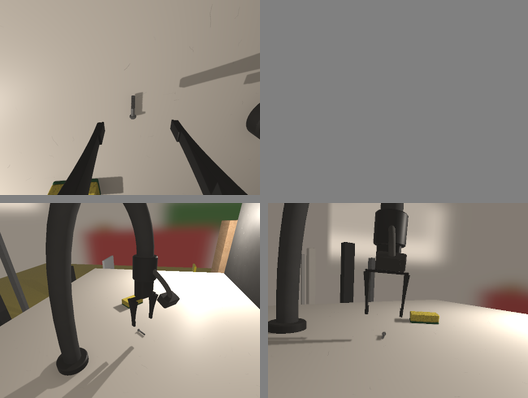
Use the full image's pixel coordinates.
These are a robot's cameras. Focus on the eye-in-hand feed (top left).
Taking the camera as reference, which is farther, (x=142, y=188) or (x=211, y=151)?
(x=142, y=188)

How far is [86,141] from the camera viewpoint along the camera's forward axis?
0.694 feet

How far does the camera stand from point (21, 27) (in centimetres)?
13.4

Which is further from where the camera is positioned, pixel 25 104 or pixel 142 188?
pixel 142 188

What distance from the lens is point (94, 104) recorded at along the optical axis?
7.10 inches

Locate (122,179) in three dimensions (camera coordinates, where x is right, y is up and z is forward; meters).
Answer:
(-0.016, -0.180, 0.263)

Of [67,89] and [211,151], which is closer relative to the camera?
[67,89]

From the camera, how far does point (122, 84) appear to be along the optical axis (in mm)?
170

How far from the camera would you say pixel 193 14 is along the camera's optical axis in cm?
13.9

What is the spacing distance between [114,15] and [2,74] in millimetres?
161

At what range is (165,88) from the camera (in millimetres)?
177

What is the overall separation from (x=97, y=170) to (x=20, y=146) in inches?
5.71

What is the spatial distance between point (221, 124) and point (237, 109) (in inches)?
1.38

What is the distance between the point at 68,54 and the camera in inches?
5.86

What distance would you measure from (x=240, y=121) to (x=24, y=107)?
356mm

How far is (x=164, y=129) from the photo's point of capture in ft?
0.688

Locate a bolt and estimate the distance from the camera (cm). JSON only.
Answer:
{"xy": [132, 108], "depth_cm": 17.9}

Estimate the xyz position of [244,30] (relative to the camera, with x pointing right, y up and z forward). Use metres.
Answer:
(0.143, 0.084, 0.149)
